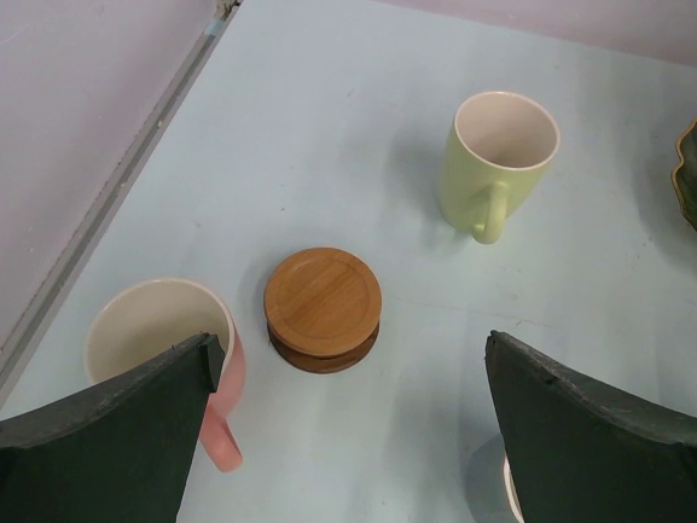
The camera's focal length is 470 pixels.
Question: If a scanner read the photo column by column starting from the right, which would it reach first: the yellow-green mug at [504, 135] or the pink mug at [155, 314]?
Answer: the yellow-green mug

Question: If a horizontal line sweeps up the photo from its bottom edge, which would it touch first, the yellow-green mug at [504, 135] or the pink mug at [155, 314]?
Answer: the pink mug

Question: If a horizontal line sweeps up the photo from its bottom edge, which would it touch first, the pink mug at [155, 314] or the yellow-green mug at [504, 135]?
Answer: the pink mug

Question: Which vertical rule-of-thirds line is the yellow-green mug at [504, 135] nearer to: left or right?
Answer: right

